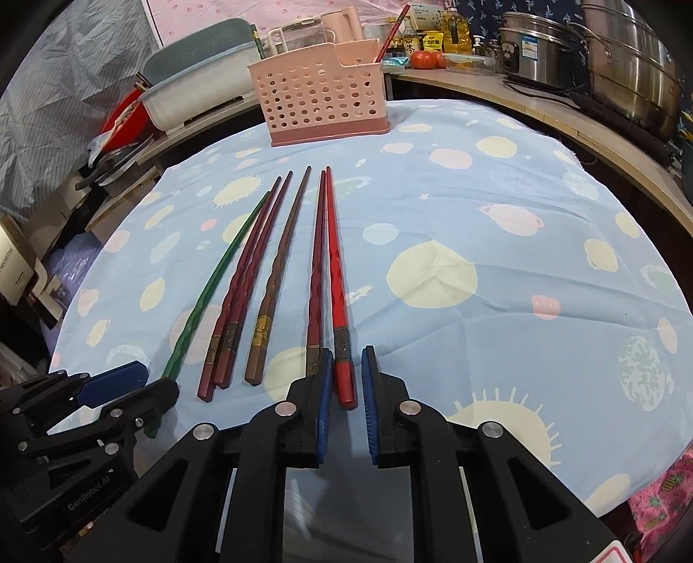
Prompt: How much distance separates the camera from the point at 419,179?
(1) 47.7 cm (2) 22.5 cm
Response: 2

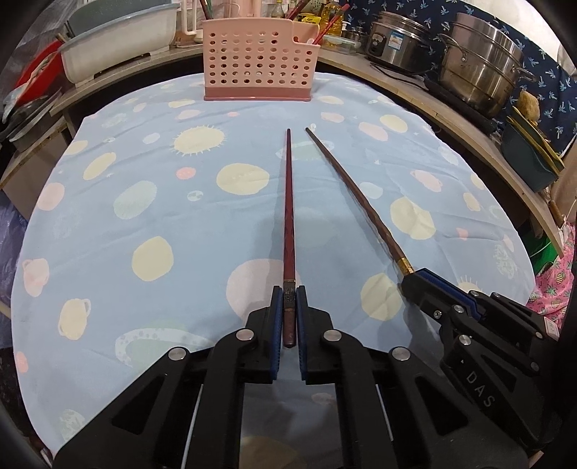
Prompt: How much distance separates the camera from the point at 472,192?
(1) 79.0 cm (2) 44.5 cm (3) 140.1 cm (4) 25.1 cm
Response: 4

